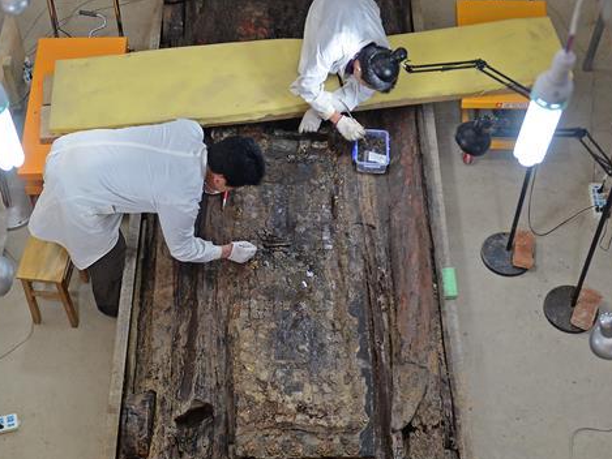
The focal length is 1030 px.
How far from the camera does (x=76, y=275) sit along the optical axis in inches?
201

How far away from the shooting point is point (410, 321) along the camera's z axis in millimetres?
4498

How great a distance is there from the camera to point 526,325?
4.96 meters

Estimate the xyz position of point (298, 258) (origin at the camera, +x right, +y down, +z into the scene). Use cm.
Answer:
(-4, 13, 460)

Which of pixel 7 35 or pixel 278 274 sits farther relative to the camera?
pixel 7 35

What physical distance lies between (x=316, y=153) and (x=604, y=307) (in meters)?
1.59

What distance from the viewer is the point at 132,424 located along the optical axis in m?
4.16

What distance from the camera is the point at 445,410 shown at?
4294 millimetres

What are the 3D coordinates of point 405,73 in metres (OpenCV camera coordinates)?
(0.51, -0.80, 5.28)

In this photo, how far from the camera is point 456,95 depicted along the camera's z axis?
521 cm

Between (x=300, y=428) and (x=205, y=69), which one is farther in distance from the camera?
(x=205, y=69)

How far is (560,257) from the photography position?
519 centimetres

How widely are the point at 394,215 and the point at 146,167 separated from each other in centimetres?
123

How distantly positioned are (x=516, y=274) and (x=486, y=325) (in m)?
0.33

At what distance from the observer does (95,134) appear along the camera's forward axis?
4.41m

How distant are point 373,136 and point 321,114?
288 millimetres

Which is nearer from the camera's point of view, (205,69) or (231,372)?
(231,372)

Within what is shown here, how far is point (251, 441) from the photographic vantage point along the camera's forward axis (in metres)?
3.99

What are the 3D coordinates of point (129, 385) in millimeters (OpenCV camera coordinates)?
(-748, 663, 4354)

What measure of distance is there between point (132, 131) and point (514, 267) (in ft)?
6.60

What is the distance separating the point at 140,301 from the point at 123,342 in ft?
0.83
